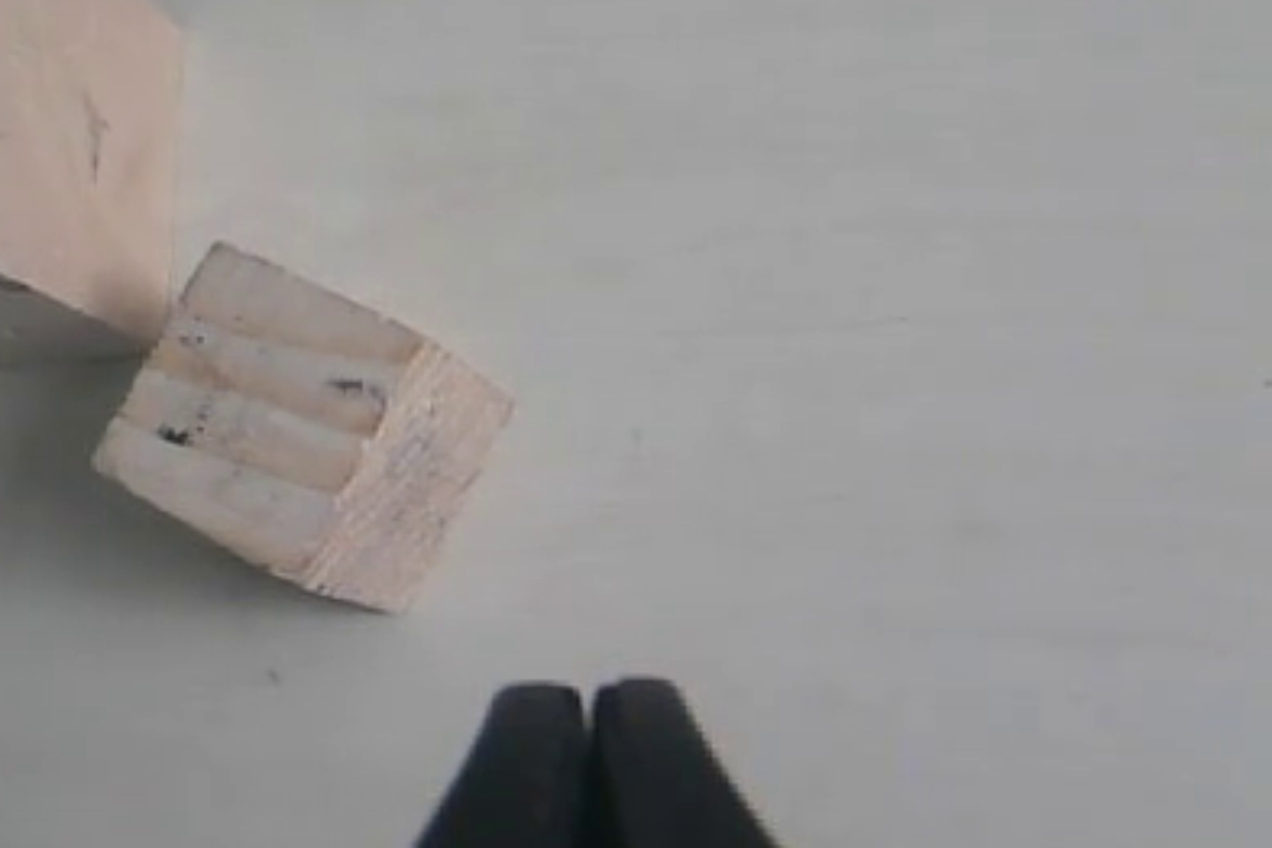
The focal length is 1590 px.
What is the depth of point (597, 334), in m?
0.327
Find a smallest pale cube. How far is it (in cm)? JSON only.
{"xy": [302, 428], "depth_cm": 28.6}
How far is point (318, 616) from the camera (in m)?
0.330
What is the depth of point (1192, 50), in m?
0.304
